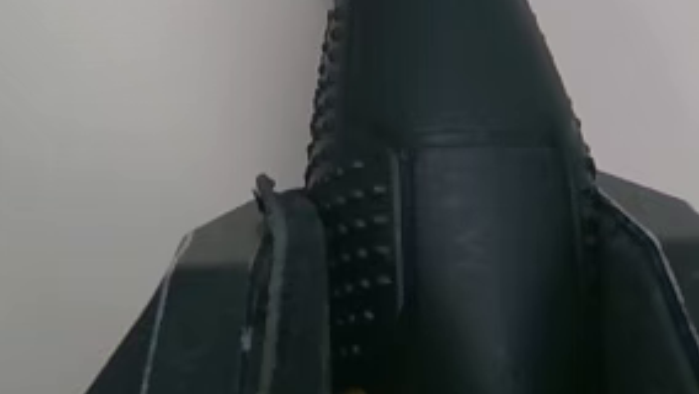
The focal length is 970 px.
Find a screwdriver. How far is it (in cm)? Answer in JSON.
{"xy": [454, 193], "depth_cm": 8.0}
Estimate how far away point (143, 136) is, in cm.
12.0
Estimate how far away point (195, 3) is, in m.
0.127
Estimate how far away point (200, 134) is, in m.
0.120
